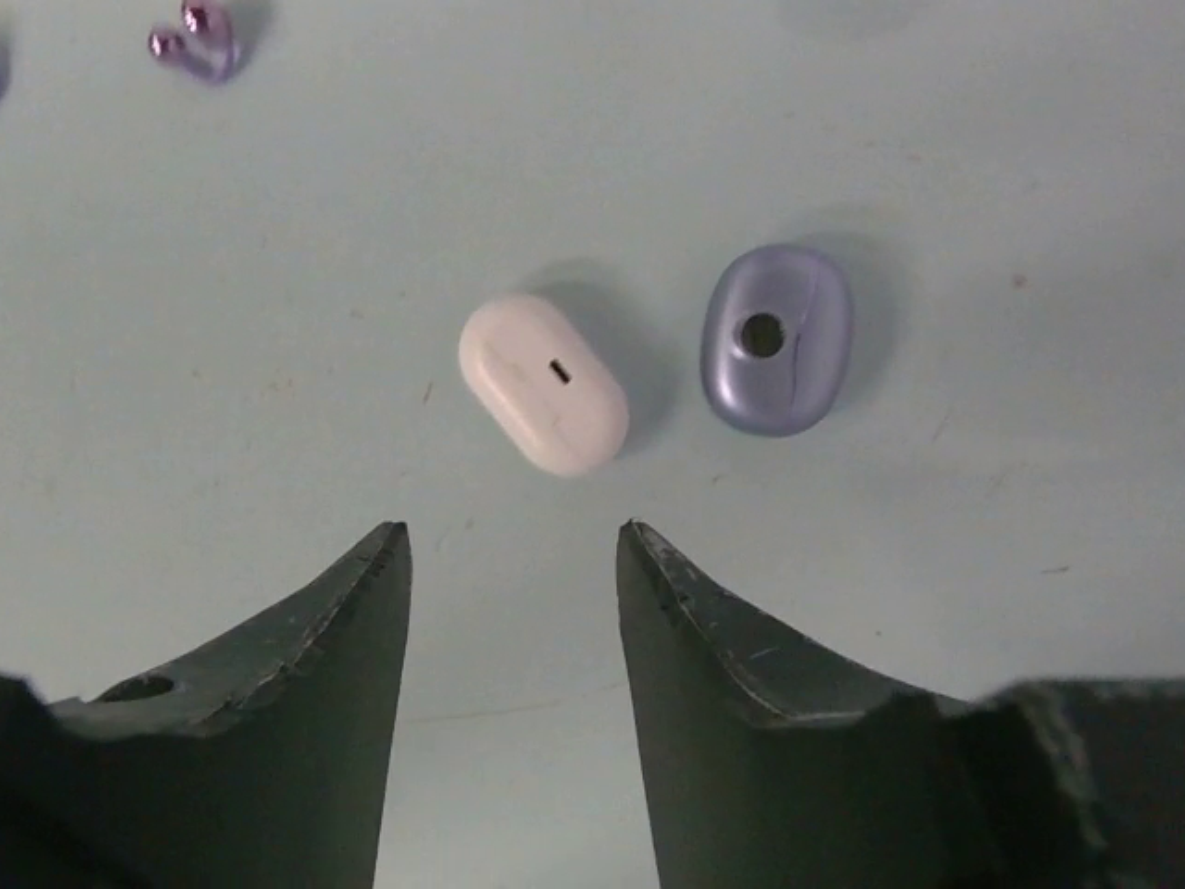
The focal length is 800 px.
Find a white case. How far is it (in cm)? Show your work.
Pixel: (543, 384)
Opposite edges: (480, 306), (606, 463)
Apparent size = √((606 − 480)² + (463 − 306)²) = 201 px
Actual size ≈ 6.7 cm
Distance = focal length × actual size / apparent size = 800 × 6.7 / 201 = 26.7 cm
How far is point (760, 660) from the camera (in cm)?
8.3
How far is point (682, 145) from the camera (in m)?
0.279
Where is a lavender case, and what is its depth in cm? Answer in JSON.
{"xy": [776, 339], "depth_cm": 25.8}
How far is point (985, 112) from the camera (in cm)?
27.7
